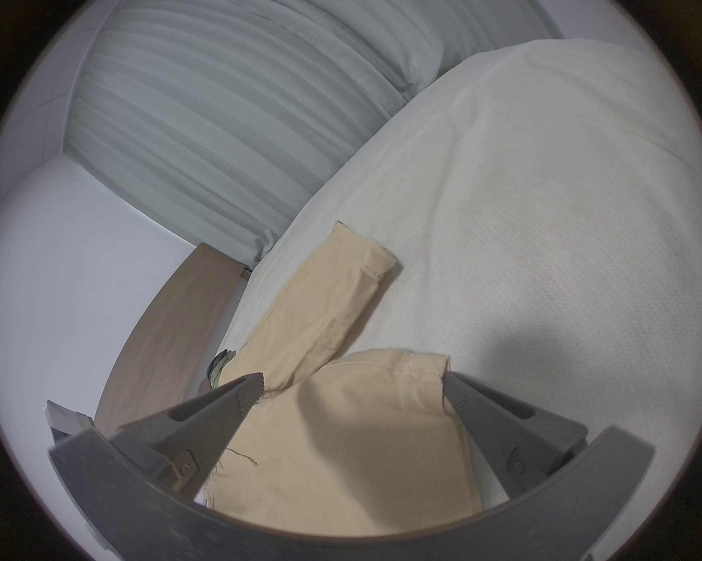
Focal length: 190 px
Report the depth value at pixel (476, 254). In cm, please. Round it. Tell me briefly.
Along the camera's viewing axis, pixel (476, 254) is 10 centimetres out.
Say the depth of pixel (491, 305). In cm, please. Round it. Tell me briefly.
The distance between the lens and pixel (491, 305) is 8 centimetres.
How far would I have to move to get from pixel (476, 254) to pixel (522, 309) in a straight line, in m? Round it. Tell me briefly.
Going straight from pixel (476, 254) to pixel (522, 309) covers 0.05 metres.
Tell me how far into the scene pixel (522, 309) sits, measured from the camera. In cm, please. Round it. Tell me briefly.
Pixel (522, 309) is at a depth of 7 centimetres.
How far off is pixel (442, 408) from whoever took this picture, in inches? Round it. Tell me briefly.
The camera is separated from pixel (442, 408) by 3 inches.
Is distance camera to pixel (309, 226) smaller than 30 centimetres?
Nope.
